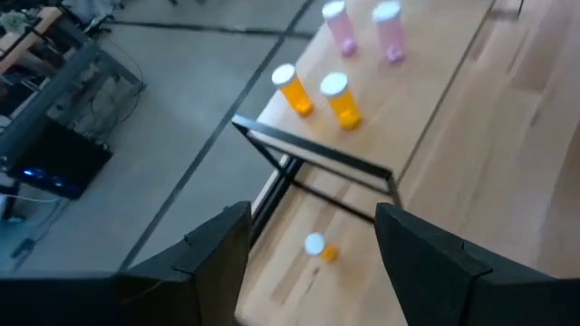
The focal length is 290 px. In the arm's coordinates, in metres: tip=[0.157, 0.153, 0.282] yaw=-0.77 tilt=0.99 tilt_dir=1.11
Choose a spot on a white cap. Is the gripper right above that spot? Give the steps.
White cap: pixel (335, 81)
Where the gripper would land: (411, 310)
Gap right in the picture ≈ -0.009 m
Gap up in the picture ≈ 0.173 m
Picture right, in the arm's axes = (cos(yaw), sin(yaw)) = (cos(-0.77), sin(-0.77)) = (0.718, -0.696)
Picture up, in the arm's axes = (-sin(yaw), cos(yaw)) = (0.696, 0.718)
Move = gap right * picture right + gap up * picture up = -0.009 * (0.718, -0.696) + 0.173 * (0.696, 0.718) = (0.114, 0.130) m
Goal = tip + move = (0.157, 0.153) + (0.114, 0.130) = (0.271, 0.283) m
Length of the move = sqrt(0.114^2 + 0.130^2) = 0.173 m
Lined up (within 0.02 m)? 0.173 >= 0.02, so no
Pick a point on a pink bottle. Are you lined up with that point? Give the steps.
Pink bottle: pixel (393, 48)
Where the gripper would land: (411, 310)
Gap right in the picture ≈ 0.050 m (measured in the arm's xy plane; from this camera angle, the point appears left of the landing spot)
Gap up in the picture ≈ 0.238 m
Picture right, in the arm's axes = (cos(yaw), sin(yaw)) = (cos(-0.77), sin(-0.77)) = (0.718, -0.696)
Picture up, in the arm's axes = (-sin(yaw), cos(yaw)) = (0.696, 0.718)
Move = gap right * picture right + gap up * picture up = 0.050 * (0.718, -0.696) + 0.238 * (0.696, 0.718) = (0.202, 0.136) m
Goal = tip + move = (0.157, 0.153) + (0.202, 0.136) = (0.359, 0.289) m
Length of the move = sqrt(0.202^2 + 0.136^2) = 0.244 m
Lined up (within 0.02 m)? 0.244 >= 0.02, so no
